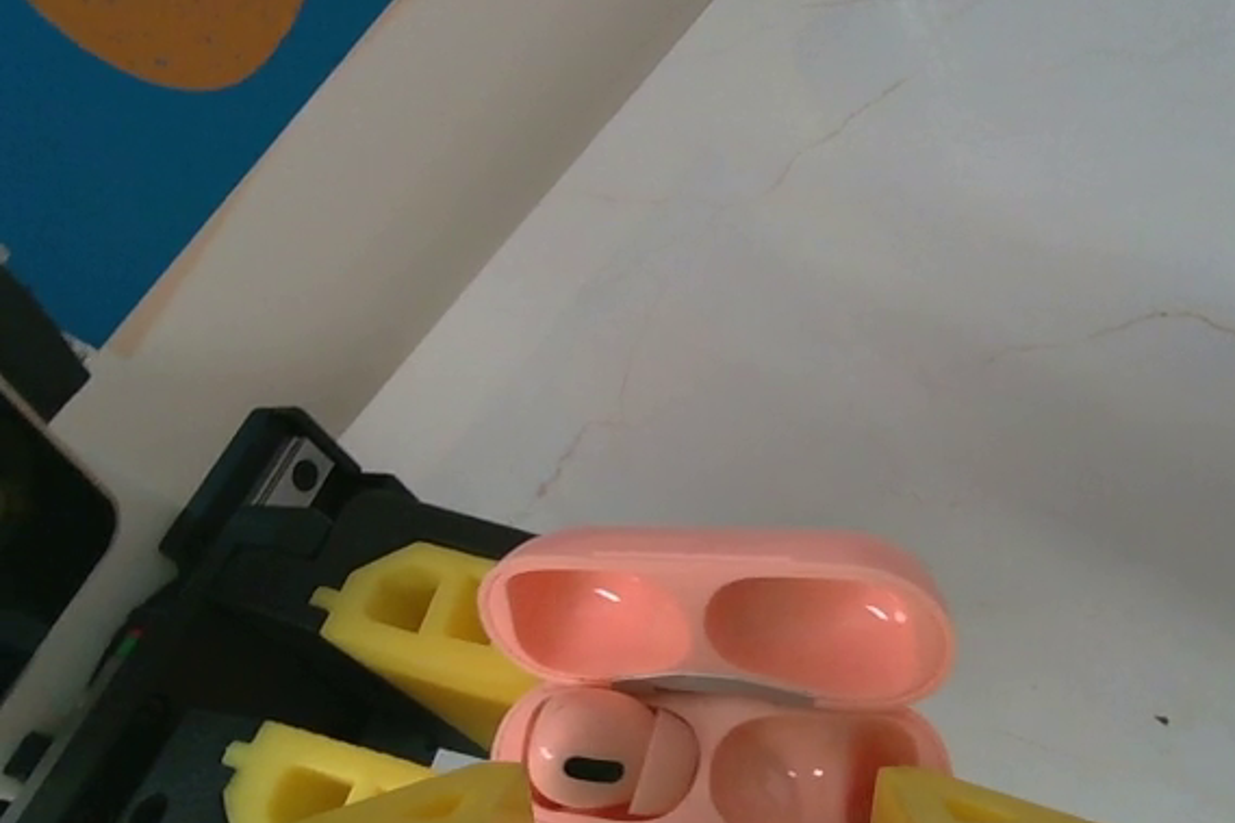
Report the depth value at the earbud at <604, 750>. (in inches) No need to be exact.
4 inches
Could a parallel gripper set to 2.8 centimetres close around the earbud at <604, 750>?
yes
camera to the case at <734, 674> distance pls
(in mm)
105 millimetres
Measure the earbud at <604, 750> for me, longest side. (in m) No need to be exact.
0.02 metres
